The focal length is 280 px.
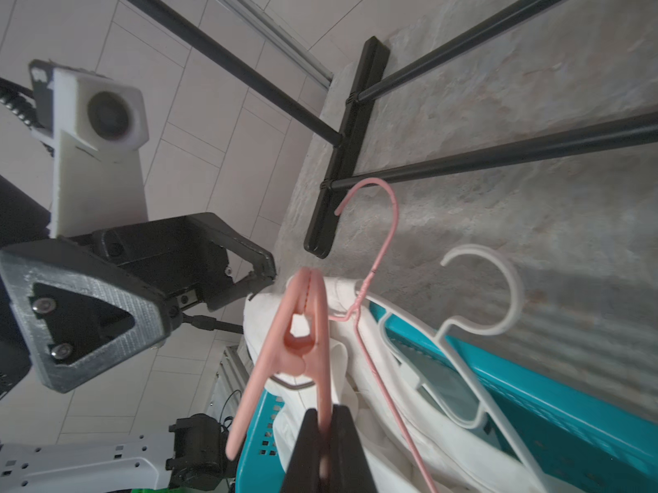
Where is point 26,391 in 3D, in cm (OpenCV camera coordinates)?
(-63.1, 28.1, 54.9)

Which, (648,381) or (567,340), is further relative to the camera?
(567,340)

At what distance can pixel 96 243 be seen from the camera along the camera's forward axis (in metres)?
0.158

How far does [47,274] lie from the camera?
0.119 meters

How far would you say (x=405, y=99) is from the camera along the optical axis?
45.9cm

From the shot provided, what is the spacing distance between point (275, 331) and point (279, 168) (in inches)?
27.78

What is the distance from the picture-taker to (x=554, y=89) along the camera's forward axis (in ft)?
0.915

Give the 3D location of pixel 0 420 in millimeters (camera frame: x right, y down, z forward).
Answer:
(-672, 332, 535)

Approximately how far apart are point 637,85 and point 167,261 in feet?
1.255

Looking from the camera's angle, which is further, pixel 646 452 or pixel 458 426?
pixel 458 426

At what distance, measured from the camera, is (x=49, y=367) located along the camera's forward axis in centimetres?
13.3

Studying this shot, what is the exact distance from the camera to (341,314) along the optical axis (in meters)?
0.246

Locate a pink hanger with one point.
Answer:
(387, 239)

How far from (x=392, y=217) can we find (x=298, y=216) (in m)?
0.292

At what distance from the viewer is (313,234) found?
1.611 ft

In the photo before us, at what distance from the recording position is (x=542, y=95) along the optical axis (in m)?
0.287

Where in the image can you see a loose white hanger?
(516, 294)

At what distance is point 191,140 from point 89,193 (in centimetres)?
55.3

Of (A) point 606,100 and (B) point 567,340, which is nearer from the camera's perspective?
(B) point 567,340
